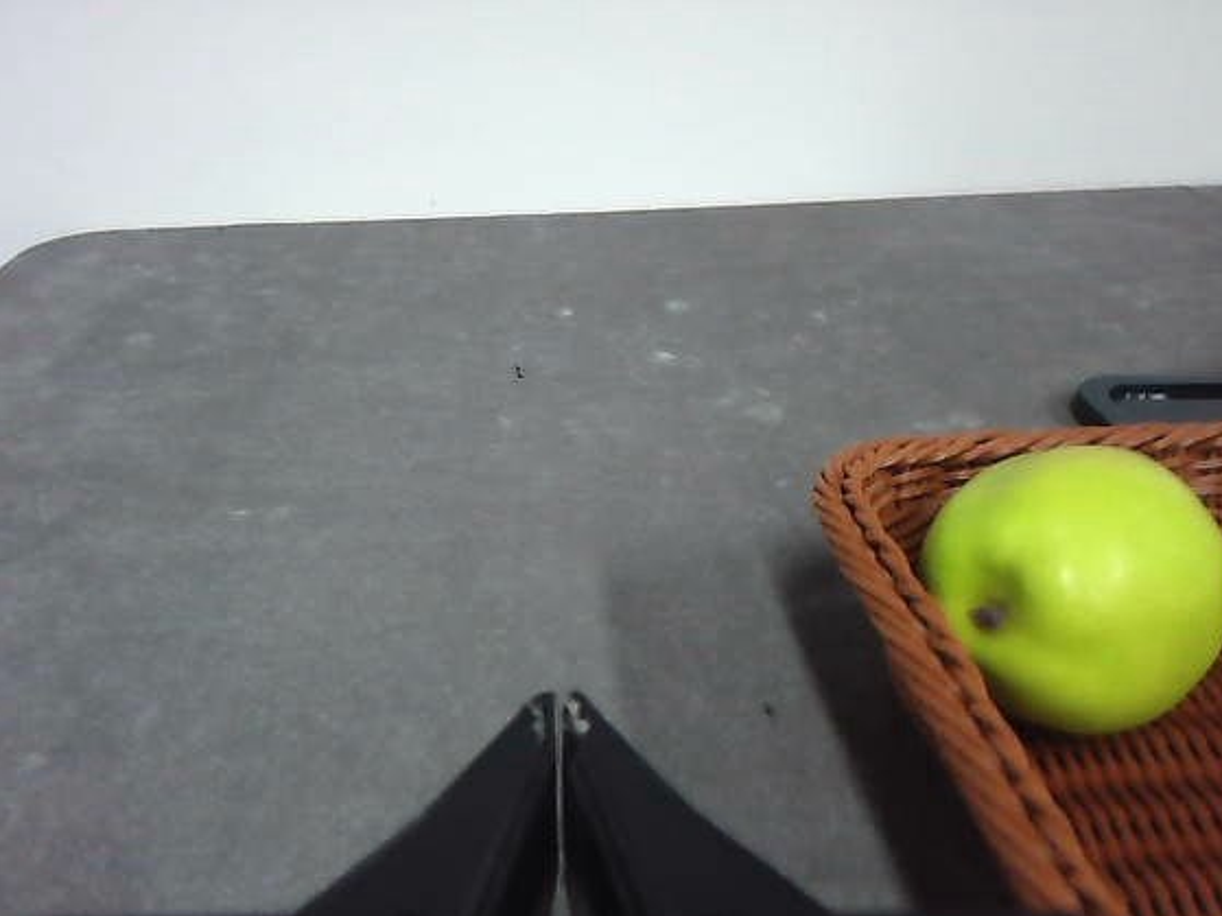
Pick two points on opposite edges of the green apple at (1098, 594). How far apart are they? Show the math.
Physical span ≈ 7.1 cm
Edges: (999, 461), (1178, 702)
Span in pixels = √((1178 − 999)² + (702 − 461)²) = 300 px
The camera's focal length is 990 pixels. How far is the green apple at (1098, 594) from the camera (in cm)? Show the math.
Distance from the camera = focal length × physical span ÷ span in pixels = 990 × 7.1 ÷ 300 = 23.4 cm
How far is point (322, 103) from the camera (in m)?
0.69
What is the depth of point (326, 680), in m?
0.31
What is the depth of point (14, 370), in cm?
52.2
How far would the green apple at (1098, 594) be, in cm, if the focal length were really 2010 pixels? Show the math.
Distance from the camera = focal length × physical span ÷ span in pixels = 2010 × 7.1 ÷ 300 = 47.6 cm
